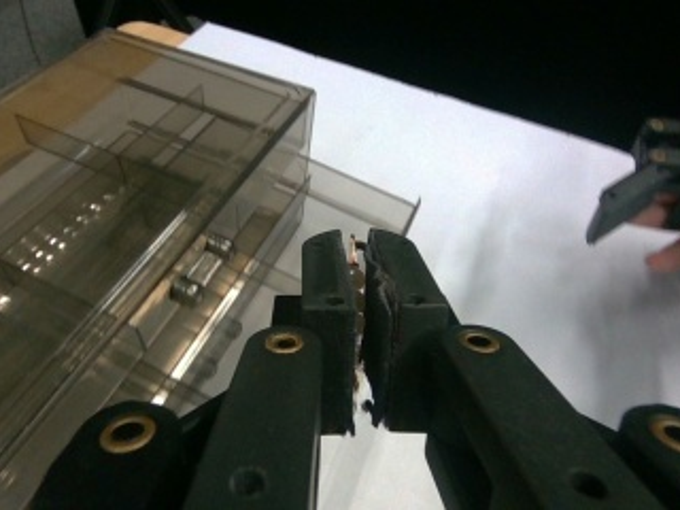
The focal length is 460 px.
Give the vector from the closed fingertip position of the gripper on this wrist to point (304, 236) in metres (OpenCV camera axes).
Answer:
(-0.026, -0.020, 0.200)

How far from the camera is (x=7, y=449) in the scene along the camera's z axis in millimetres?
118

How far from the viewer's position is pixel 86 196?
0.213 meters

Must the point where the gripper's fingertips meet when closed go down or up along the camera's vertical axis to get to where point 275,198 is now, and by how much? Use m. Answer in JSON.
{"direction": "up", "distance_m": 0.037}

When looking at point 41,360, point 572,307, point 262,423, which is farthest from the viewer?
point 572,307

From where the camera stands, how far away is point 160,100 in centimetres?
26.3

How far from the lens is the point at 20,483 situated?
0.421ft

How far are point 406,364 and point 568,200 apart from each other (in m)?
0.346

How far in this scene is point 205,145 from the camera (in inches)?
9.81

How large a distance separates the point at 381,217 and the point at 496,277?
0.097m

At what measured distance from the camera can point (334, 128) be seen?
389 mm

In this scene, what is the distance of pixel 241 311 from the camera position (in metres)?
0.250

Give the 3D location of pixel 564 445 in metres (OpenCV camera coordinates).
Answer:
(0.025, 0.022, 0.054)

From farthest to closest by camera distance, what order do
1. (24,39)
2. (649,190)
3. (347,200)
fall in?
(24,39) > (347,200) > (649,190)

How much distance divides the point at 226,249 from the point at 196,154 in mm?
82

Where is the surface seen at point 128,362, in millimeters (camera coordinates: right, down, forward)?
(-77, 39, 162)

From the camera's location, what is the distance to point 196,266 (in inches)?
7.12

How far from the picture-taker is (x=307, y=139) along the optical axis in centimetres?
25.7

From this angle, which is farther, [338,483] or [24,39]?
[24,39]

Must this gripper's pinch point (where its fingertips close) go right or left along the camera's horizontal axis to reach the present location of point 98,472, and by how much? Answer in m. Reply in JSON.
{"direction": "left", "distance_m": 0.029}

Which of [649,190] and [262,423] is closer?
[262,423]

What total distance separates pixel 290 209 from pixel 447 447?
20.3 cm

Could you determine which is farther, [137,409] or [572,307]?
[572,307]

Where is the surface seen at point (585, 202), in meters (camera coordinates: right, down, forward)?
(0.192, -0.041, 0.375)

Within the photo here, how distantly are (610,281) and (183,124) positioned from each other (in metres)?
0.298

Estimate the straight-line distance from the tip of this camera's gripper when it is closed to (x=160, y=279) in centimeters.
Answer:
8.1

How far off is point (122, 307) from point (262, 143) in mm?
98
